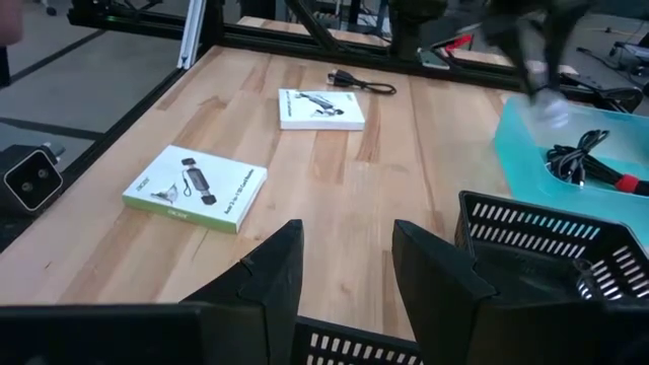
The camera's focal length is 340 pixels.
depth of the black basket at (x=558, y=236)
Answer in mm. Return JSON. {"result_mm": 312}
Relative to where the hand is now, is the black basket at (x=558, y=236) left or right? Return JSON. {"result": "right"}
